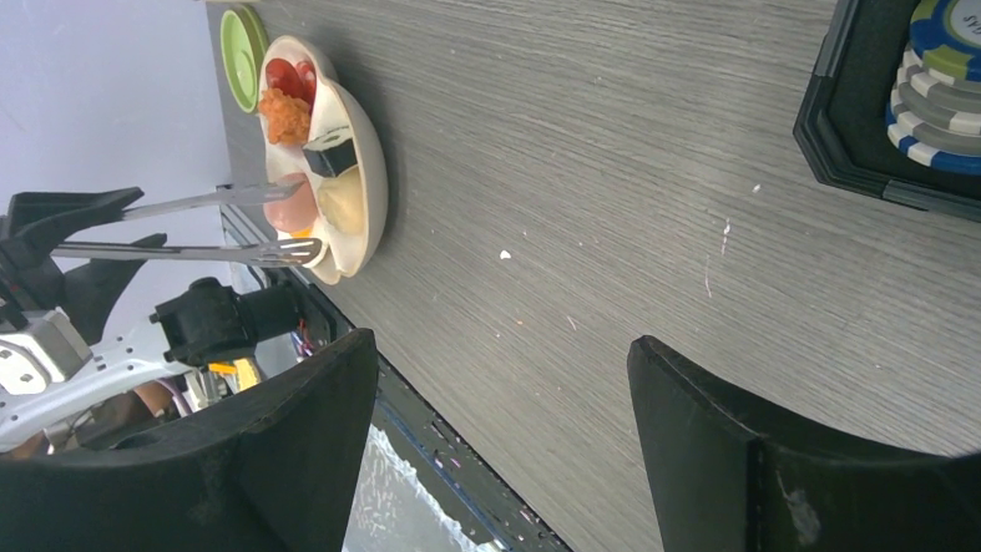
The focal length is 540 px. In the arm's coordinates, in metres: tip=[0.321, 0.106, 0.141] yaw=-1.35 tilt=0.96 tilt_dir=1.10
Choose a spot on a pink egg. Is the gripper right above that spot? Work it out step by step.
Pink egg: pixel (292, 212)
Spot straight below the gripper: (729, 254)
Error right in the picture ≈ -0.373 m
Error up in the picture ≈ -0.030 m (as if seen from straight overhead; perspective puts the point's pixel above the landing spot)
Picture right, in the arm's axes = (cos(yaw), sin(yaw)) = (cos(-1.35), sin(-1.35)) = (0.219, -0.976)
Picture up, in the arm's axes = (-sin(yaw), cos(yaw)) = (0.976, 0.219)
Move = error right · picture right + error up · picture up = -0.373 · (0.219, -0.976) + (-0.030) · (0.976, 0.219) = (-0.111, 0.357) m
New position = tip + move = (0.321, 0.106) + (-0.111, 0.357) = (0.210, 0.463) m
Distance to move = √((-0.111)² + 0.357²) = 0.374 m
Lined up (within 0.02 m)? 0.374 ≥ 0.02, so no
